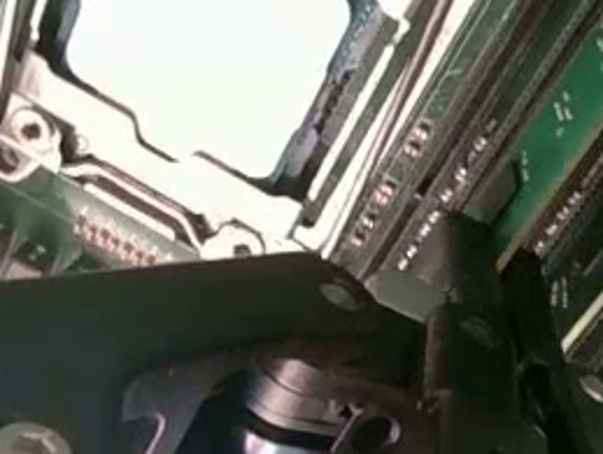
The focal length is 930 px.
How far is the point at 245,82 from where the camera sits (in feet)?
0.558

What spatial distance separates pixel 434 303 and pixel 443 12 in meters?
0.054

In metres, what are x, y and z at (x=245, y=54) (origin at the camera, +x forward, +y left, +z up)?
(0.168, 0.009, 0.030)

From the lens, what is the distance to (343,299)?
0.119 metres

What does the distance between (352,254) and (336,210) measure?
1.0 cm

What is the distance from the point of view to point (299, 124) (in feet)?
0.563

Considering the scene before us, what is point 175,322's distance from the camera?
3.91 inches

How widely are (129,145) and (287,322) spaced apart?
0.084 m

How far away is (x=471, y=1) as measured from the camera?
0.521ft

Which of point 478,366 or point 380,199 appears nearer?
point 478,366

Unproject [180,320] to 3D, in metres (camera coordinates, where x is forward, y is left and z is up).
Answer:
(0.100, 0.013, -0.010)

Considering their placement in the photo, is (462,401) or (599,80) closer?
(462,401)

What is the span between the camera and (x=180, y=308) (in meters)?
0.102

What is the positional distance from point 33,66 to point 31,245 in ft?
0.140

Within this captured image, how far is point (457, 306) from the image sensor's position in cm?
12.9

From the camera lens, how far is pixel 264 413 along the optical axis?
0.367 ft

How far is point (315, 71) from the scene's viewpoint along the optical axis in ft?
0.546

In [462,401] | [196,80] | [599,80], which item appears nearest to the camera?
[462,401]

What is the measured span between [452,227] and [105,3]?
0.237ft

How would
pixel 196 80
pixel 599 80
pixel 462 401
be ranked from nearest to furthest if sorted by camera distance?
pixel 462 401
pixel 599 80
pixel 196 80

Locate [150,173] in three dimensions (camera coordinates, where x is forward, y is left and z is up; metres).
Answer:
(0.184, 0.029, 0.010)

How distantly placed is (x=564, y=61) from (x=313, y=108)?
0.045 metres

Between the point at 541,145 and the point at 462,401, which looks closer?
the point at 462,401
